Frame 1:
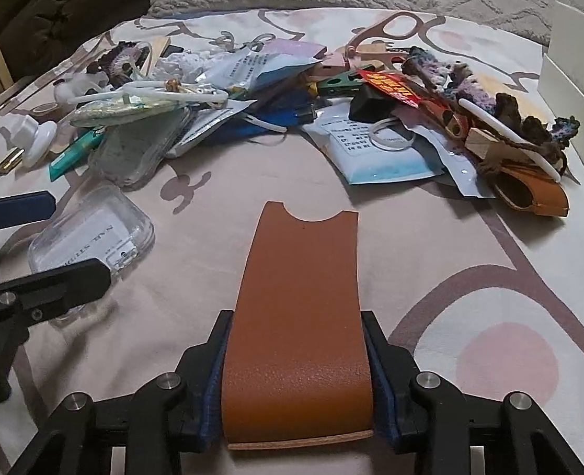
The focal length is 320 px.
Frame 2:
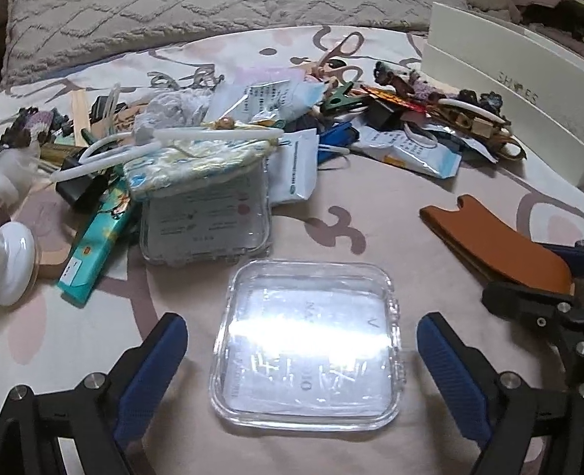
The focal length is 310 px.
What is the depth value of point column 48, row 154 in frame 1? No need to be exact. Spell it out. twenty-three centimetres
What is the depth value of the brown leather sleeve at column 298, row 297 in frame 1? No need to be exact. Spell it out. eleven centimetres
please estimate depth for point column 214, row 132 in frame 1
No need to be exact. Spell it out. twenty-one centimetres
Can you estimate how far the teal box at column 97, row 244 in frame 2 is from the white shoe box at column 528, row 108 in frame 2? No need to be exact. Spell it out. forty-one centimetres
